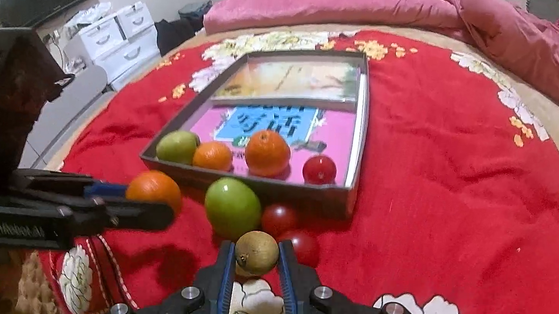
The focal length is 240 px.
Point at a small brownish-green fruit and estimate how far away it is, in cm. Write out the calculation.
Location: (257, 251)
Edge pixels: (256, 230), (257, 278)
Apparent size = √((257 − 256)² + (278 − 230)²) = 48 px
True size ≈ 2.4 cm
Distance = focal length × true size / apparent size = 240 × 2.4 / 48 = 12.0 cm
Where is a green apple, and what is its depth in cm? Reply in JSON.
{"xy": [233, 207], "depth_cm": 17.3}
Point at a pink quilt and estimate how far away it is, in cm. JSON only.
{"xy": [376, 2], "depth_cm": 48.3}
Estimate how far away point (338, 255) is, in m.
0.16
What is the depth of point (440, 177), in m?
0.17
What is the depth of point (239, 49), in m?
0.48
